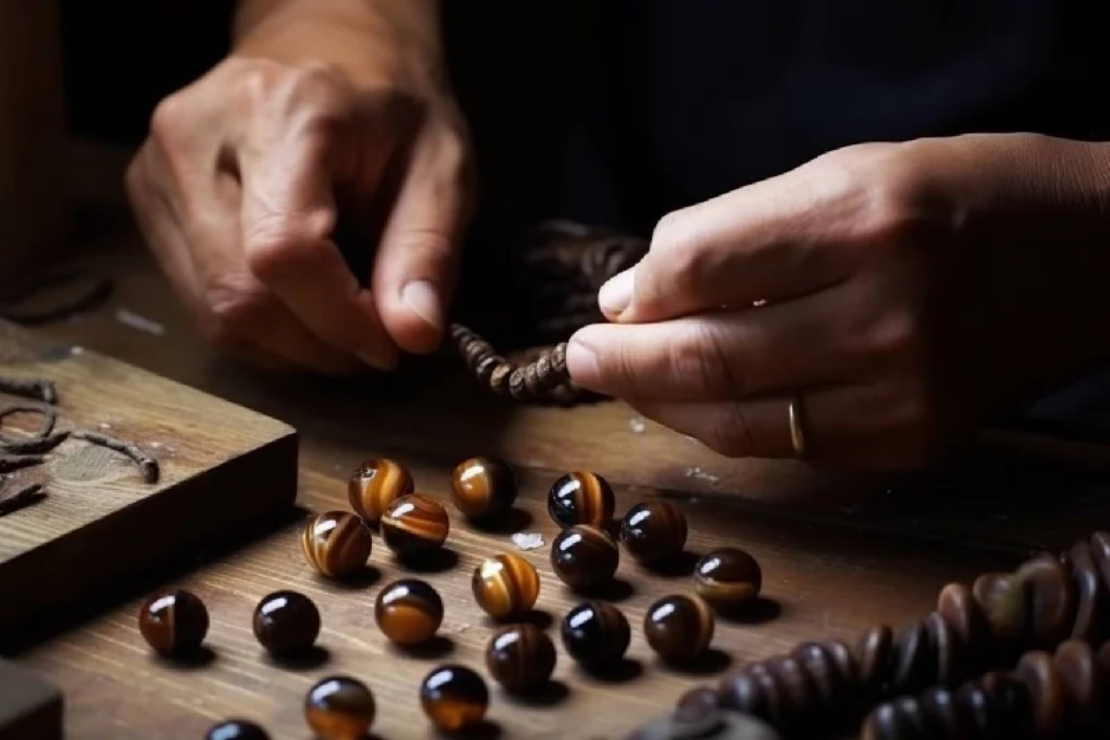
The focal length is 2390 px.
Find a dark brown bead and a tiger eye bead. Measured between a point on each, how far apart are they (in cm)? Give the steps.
Dark brown bead: at (1049, 600), depth ~ 58.6 cm
Tiger eye bead: at (679, 626), depth ~ 59.2 cm
Gap across the image ~ 9.1 cm
Depth gap = 59.2 - 58.6 = 0.6 cm
Distance = sqrt(gap across the image**2 + depth gap**2) = sqrt(9.1**2 + 0.6**2) = 9.1 cm
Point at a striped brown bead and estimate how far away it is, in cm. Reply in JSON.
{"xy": [336, 543], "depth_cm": 62.6}
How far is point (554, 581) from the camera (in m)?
0.636
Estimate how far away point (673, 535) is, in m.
0.641
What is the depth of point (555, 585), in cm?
63.4
